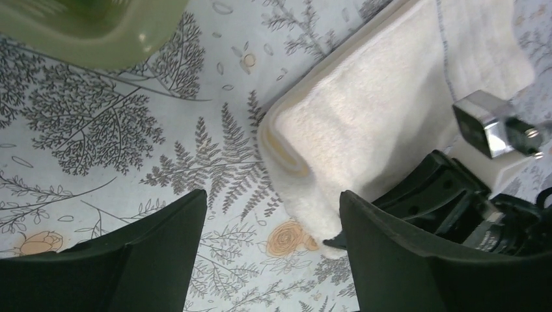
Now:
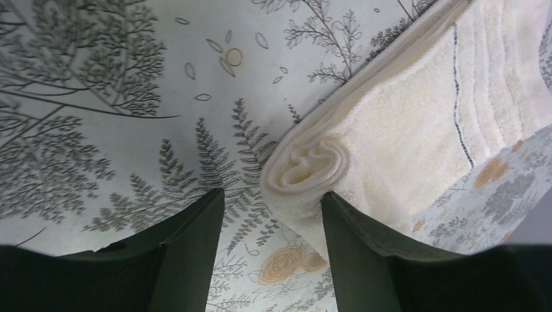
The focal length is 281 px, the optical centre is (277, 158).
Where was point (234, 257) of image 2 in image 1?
[246, 225]
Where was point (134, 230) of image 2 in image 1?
[173, 188]
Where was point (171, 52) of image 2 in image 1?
[208, 55]
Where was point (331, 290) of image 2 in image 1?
[330, 275]
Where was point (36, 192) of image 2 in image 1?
[115, 148]
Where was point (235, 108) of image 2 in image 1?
[249, 97]
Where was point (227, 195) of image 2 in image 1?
[241, 168]
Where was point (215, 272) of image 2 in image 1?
[230, 237]
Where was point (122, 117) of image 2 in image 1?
[174, 98]
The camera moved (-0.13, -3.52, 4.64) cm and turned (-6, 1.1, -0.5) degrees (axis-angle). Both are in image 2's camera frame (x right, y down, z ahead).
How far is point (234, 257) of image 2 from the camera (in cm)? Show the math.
In image 1: (246, 225)
Lens distortion: small
Corrected for the turn = (246, 225) rotated by (6, -1.1, 0.5) degrees = (241, 194)
Parallax in y = 194 - 257 = -63 px
Pixels from centre = 194 - 158 = 36 px
Depth = (focal length × move down - pixels from centre × move ahead) / parallax = (281 × (-3.52) - 36 × 4.64) / (-63) = (-989.12 - 167.04) / (-63) = -1156.16 / (-63) = 18.4 cm
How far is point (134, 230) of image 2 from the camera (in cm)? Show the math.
In image 1: (173, 188)
Lens distortion: small
Corrected for the turn = (173, 188) rotated by (6, -1.1, 0.5) degrees = (167, 158)
Parallax in y = 158 - 230 = -72 px
Pixels from centre = 158 - 158 = 0 px
Depth = (focal length × move down - pixels from centre × move ahead) / parallax = (281 × (-3.52) - 0 × 4.64) / (-72) = (-989.12 - 0) / (-72) = -989.12 / (-72) = 13.7 cm
